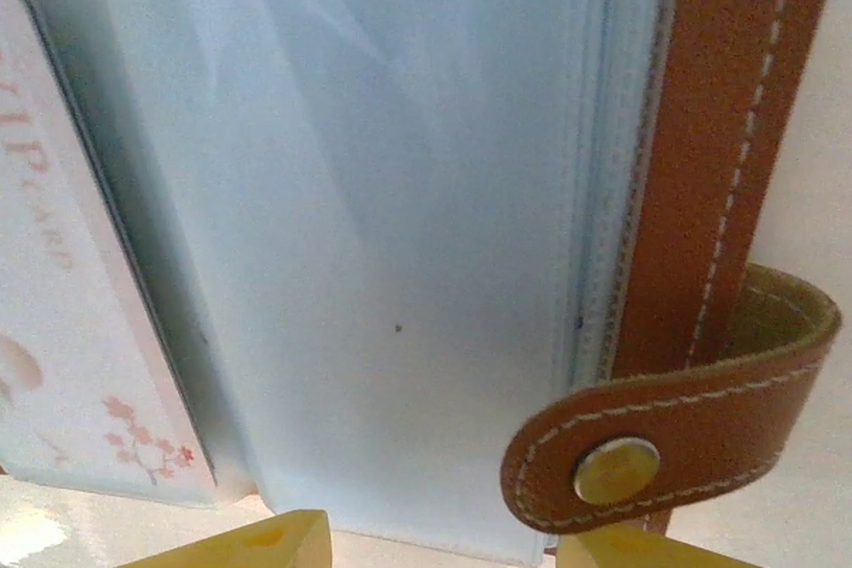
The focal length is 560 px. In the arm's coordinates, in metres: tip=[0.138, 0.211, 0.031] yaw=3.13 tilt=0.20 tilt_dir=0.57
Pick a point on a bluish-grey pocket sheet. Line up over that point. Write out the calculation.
Bluish-grey pocket sheet: at (397, 284)
Going straight down, the gripper lands at: (450, 505)
Error right in the picture ≈ -0.008 m
Error up in the picture ≈ 0.044 m
Picture right, in the arm's axes = (cos(yaw), sin(yaw)) = (cos(3.13), sin(3.13)) = (-1.000, 0.012)
Picture up, in the arm's axes = (-sin(yaw), cos(yaw)) = (-0.012, -1.000)
Move = error right · picture right + error up · picture up = -0.008 · (-1.000, 0.012) + 0.044 · (-0.012, -1.000) = (0.007, -0.044) m
New position = tip + move = (0.138, 0.211) + (0.007, -0.044) = (0.145, 0.167) m
Length of the move = √(0.007² + (-0.044)²) = 0.045 m
Lined up to begin with (within 0.02 m)? 0.045 ≥ 0.02, so no
